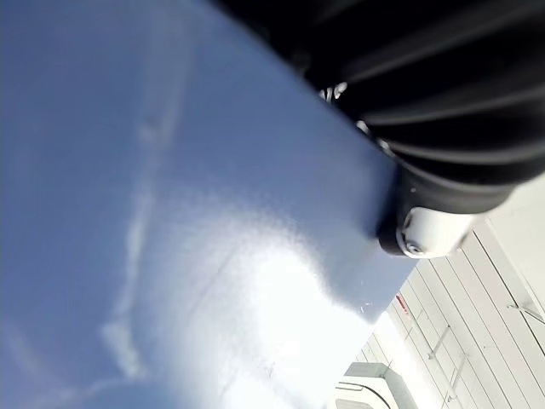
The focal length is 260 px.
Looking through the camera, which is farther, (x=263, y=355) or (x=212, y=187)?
(x=263, y=355)

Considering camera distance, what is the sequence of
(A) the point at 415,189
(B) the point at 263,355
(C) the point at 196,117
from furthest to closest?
(B) the point at 263,355
(A) the point at 415,189
(C) the point at 196,117

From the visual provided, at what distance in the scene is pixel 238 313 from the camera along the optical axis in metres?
0.106

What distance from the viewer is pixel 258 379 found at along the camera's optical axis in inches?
4.96

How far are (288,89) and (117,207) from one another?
60 mm

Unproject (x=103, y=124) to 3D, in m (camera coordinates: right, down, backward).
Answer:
(-0.048, -0.023, -0.070)

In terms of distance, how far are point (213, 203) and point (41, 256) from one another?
0.049 metres

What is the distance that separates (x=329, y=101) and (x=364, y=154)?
0.079 feet

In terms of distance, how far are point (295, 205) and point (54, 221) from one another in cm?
6.8

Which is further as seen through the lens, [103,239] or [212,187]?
[212,187]

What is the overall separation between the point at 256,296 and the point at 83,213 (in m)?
0.068

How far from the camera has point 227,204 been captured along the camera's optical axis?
98 millimetres

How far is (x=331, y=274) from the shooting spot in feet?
0.459

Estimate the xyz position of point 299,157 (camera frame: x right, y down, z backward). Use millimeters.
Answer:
(5, -14, -68)

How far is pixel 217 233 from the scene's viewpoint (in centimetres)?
9.0

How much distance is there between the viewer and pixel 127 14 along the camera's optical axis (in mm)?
61

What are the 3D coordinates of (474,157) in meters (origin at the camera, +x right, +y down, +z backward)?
(0.047, -0.013, -0.062)

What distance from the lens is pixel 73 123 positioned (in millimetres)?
66

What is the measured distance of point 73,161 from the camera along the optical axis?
2.71 inches

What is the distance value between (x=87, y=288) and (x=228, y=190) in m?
0.050

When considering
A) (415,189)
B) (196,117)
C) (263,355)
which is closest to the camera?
(196,117)

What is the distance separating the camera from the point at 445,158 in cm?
6.6

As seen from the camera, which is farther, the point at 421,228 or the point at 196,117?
the point at 421,228
